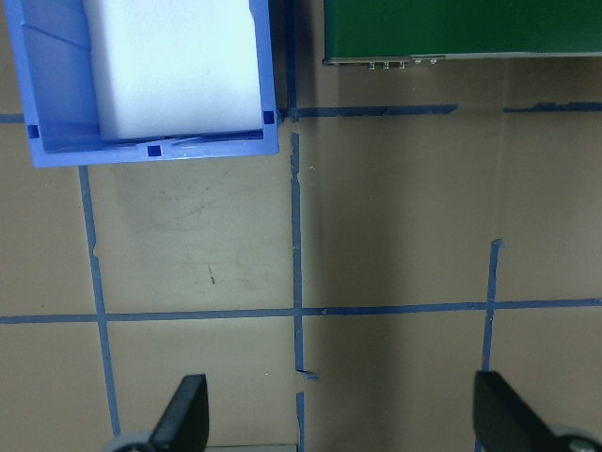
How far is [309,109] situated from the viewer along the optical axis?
481mm

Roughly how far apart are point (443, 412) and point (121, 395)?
1.369ft

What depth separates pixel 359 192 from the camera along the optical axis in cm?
50.2

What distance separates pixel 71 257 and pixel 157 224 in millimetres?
113

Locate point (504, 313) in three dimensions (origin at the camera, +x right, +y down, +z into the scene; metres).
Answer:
(0.247, 0.107, 0.538)

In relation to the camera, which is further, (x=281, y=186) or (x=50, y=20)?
(x=281, y=186)

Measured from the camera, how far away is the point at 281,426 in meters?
0.57

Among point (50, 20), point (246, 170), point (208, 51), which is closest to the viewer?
point (50, 20)

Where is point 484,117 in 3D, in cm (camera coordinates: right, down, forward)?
(20.0, -12.1, 48.4)

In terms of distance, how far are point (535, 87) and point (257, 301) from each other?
1.313 feet

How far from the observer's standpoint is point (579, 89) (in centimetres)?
47.9

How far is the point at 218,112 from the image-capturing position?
450 millimetres

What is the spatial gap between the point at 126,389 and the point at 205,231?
0.24 m

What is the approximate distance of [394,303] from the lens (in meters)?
0.53

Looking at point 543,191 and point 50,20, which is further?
point 543,191

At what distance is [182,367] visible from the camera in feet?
1.80

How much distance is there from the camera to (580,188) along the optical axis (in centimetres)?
50.4

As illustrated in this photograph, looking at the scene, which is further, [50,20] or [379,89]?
[379,89]

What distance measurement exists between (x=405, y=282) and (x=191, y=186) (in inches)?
10.96

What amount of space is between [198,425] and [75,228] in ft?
1.47

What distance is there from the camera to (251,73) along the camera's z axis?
1.450ft

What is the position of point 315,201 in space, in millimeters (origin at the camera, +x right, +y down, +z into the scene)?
(12, -28, 504)

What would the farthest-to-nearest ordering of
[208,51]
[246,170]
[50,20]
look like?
[246,170], [208,51], [50,20]
